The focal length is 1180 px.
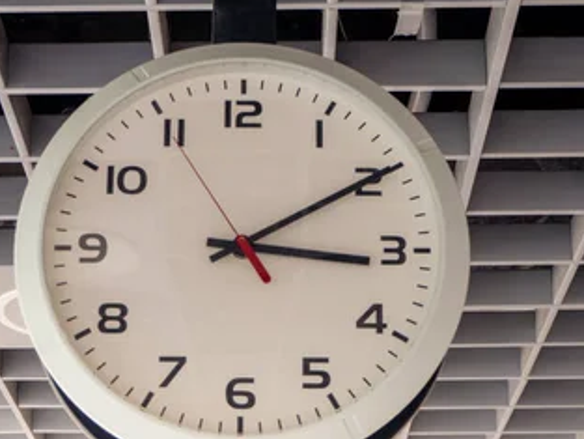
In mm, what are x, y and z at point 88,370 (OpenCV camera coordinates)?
(-266, 198, 1530)

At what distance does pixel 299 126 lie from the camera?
5.45 ft

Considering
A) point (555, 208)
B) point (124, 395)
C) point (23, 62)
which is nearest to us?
point (124, 395)

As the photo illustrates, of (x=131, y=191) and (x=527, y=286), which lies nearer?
(x=131, y=191)

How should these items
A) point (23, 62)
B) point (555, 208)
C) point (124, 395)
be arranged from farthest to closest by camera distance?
point (555, 208) → point (23, 62) → point (124, 395)

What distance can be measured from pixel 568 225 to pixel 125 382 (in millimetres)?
2217

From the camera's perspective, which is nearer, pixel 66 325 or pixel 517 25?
pixel 66 325

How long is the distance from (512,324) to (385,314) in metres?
2.49

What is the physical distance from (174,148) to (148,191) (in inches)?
2.9

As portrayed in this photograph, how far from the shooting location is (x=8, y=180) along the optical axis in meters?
3.19

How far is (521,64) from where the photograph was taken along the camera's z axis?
2739 mm

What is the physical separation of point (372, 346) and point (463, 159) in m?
1.53

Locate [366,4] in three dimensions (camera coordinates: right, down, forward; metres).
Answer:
(0.15, -0.45, 2.47)

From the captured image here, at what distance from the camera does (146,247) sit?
1.59 metres

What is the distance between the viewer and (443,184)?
5.36ft

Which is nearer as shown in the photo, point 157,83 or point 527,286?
point 157,83

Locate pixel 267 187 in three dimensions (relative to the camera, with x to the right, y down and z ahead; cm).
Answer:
(-3, -4, 163)

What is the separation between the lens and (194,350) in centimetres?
154

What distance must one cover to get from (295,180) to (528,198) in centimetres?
175

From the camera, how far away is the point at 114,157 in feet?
5.35

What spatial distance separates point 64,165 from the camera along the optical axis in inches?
63.6

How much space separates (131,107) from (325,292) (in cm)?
38

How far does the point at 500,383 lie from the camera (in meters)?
4.50
